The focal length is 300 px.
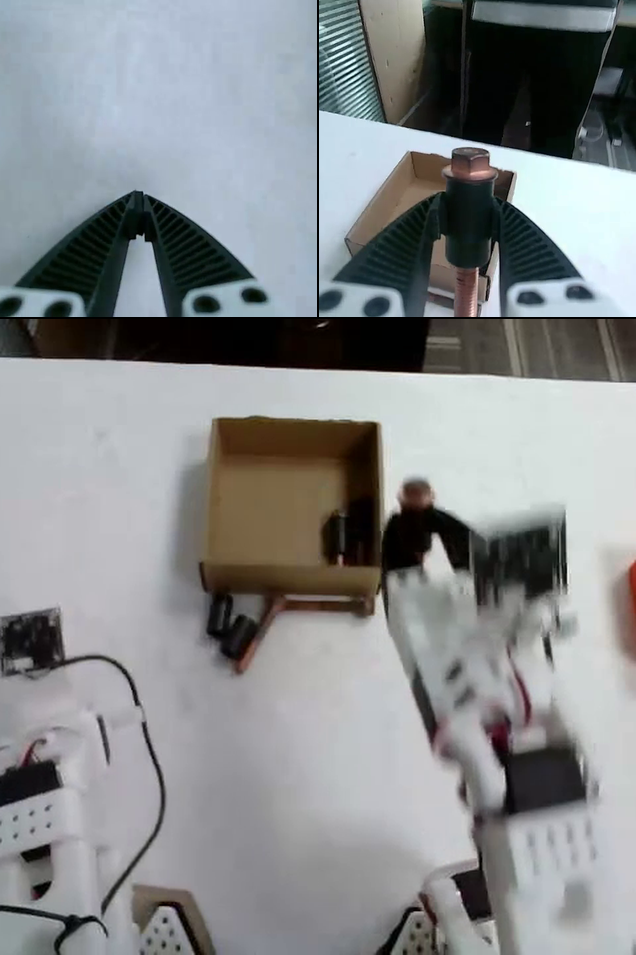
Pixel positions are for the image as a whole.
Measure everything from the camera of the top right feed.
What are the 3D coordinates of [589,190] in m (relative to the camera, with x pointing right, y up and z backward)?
(0.164, -0.047, -0.437)

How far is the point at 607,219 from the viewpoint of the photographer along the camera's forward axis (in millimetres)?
395

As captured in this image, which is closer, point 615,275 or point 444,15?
point 615,275

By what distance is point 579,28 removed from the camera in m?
0.76

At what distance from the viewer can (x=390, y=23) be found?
114.2 cm

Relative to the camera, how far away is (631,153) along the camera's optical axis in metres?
1.55

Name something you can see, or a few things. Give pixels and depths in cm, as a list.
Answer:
- black sleeve (469, 224): 12.5 cm
- copper bolt (470, 164): 11.7 cm
- box (392, 198): 38.8 cm

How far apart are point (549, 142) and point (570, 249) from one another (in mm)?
683

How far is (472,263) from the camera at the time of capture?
13.2cm

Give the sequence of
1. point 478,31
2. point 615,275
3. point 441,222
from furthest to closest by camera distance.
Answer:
point 478,31 → point 615,275 → point 441,222

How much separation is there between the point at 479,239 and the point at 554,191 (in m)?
0.32

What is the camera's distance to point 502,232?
0.351ft

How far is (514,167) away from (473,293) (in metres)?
0.34

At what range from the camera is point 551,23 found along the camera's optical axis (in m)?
0.77

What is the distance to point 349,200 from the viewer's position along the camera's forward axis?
0.41 meters

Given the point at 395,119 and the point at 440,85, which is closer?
the point at 395,119

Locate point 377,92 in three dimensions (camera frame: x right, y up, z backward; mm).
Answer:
(-381, 255, -1146)

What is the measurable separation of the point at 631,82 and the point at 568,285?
190.1cm
